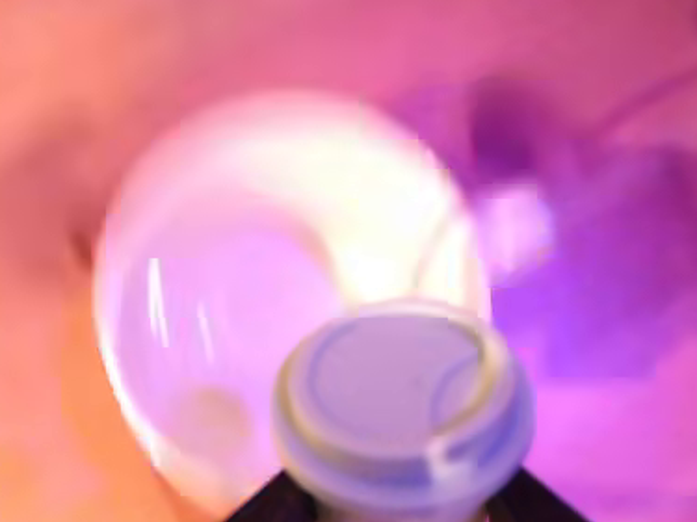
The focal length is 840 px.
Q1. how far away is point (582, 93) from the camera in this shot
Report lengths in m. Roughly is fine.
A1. 0.27

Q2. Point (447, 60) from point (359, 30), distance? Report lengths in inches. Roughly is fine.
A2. 1

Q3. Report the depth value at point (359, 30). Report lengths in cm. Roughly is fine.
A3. 27

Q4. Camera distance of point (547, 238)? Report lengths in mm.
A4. 260

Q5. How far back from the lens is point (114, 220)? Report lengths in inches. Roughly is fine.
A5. 10

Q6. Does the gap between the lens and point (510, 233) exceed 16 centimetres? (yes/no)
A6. Yes.

